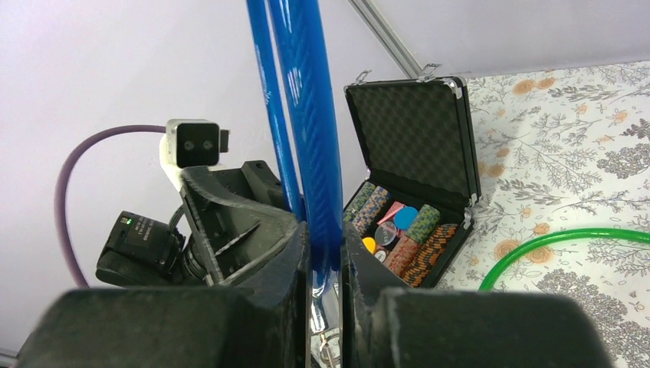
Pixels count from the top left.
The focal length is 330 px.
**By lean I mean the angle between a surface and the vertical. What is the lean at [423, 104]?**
Around 25 deg.

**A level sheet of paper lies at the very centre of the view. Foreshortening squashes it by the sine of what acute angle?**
Around 30 deg.

